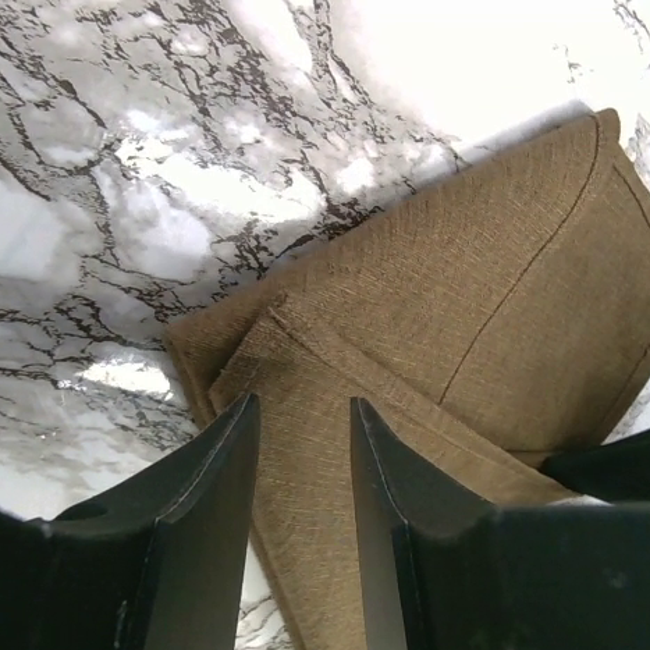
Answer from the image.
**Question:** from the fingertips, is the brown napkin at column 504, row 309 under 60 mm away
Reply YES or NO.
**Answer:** NO

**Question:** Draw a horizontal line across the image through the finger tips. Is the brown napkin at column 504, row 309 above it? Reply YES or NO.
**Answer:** YES

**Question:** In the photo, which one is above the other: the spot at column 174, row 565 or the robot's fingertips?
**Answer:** the robot's fingertips

